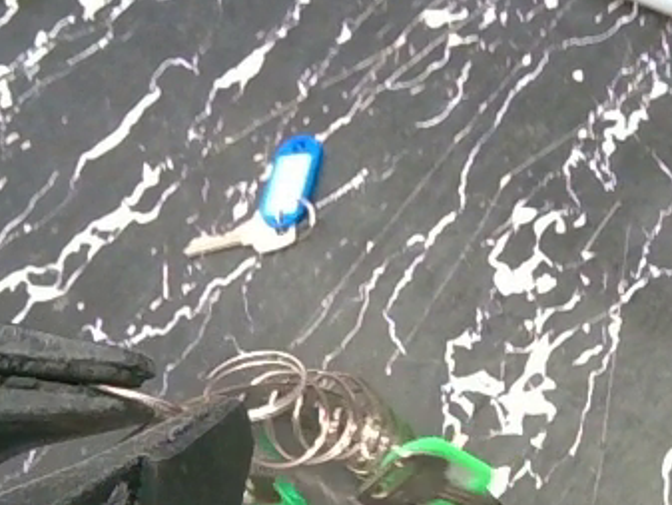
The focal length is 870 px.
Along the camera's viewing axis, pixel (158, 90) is 47.0 cm out.
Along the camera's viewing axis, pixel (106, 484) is 10.8 cm out.
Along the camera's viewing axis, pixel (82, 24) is 52.0 cm out.
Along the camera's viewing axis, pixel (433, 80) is 40.5 cm out.
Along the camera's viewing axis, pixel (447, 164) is 37.8 cm out.
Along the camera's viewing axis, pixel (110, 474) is 11.2 cm out.
